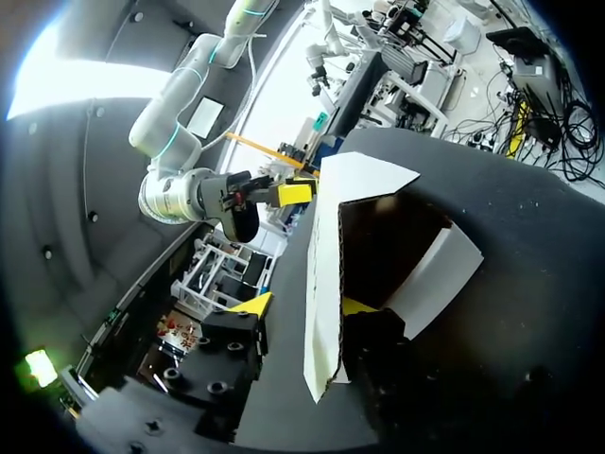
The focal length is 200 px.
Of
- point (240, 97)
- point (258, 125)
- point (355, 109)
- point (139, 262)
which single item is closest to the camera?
point (355, 109)

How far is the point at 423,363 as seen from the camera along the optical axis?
5.0 cm

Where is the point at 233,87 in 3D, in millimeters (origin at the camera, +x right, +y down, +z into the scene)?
(-1632, -3100, 3618)

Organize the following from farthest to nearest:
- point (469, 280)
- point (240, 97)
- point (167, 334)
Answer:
1. point (240, 97)
2. point (167, 334)
3. point (469, 280)

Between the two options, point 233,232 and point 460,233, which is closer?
point 460,233

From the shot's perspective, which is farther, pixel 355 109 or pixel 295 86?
pixel 295 86

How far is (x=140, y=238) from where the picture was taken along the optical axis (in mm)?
2754

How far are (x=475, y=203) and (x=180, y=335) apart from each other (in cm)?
367.7

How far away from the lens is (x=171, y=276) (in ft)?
11.958

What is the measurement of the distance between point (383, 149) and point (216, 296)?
323.2 centimetres

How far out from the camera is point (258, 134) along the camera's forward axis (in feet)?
14.706

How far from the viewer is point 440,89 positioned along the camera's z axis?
1060mm

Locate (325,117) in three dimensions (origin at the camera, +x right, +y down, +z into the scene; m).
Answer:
(0.483, -2.344, 4.029)

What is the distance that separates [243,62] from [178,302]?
5.178 metres

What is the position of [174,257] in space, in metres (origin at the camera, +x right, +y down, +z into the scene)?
(-3.000, 0.818, 3.877)

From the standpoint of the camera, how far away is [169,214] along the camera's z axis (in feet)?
1.064

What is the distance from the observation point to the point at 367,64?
100.5cm

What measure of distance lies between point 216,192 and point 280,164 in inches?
188.19

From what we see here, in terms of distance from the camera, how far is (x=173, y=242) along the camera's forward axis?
3729mm

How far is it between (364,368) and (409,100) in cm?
186.0

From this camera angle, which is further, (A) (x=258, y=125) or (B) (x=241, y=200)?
(A) (x=258, y=125)

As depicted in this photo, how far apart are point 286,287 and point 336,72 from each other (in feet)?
15.242

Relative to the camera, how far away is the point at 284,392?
20.6 cm
